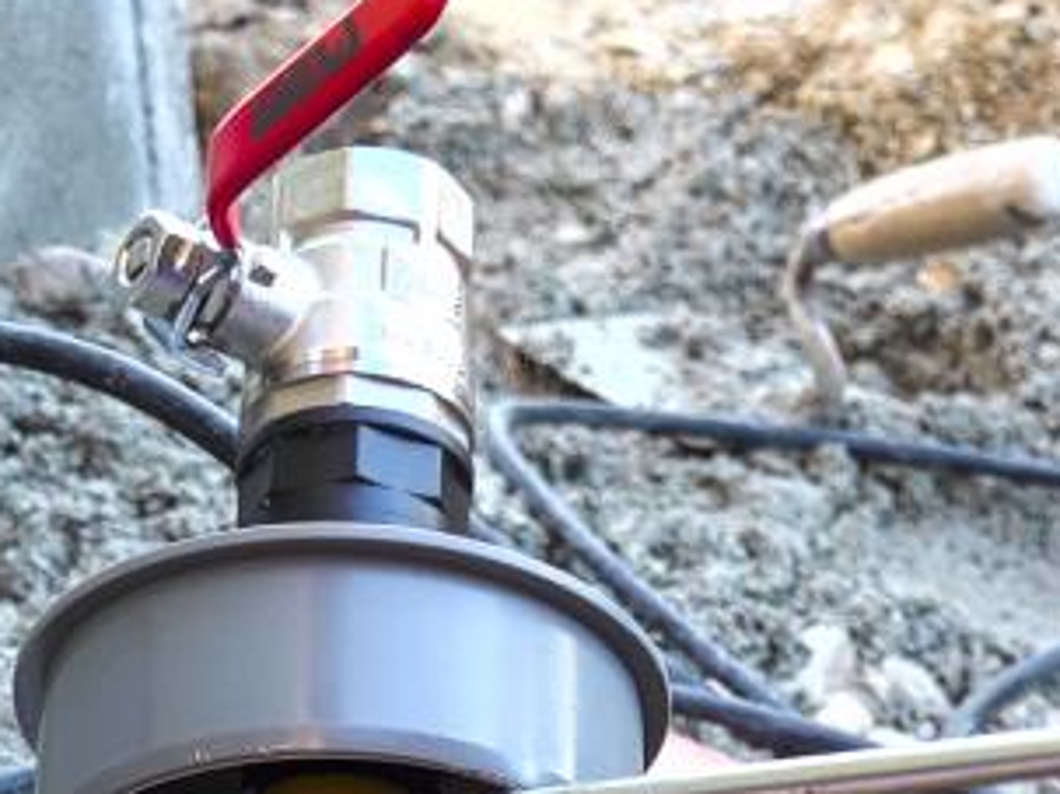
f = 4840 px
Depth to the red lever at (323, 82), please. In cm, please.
Around 95.3 centimetres.

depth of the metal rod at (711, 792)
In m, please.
Somewhere near 0.878 metres.

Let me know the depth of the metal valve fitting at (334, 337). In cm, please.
It's roughly 97.2 centimetres from the lens.

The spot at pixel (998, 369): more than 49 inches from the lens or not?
yes

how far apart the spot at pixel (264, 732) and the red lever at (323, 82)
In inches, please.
Just about 5.5 inches.

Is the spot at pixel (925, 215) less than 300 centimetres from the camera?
yes

